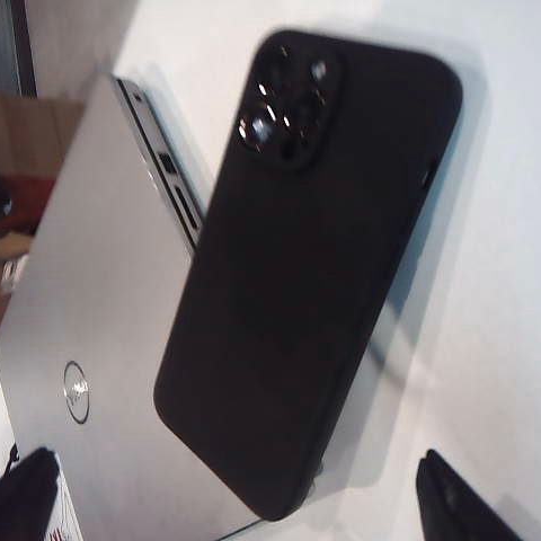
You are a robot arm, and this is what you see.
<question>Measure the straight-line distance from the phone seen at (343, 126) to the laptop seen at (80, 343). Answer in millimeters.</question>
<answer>230 mm</answer>
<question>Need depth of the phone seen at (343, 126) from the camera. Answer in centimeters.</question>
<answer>16.2 cm.</answer>
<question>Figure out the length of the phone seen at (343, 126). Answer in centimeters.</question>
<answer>Looks like 16.0 cm.</answer>
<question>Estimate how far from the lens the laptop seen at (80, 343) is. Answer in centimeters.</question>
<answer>Estimated at 31.6 cm.</answer>
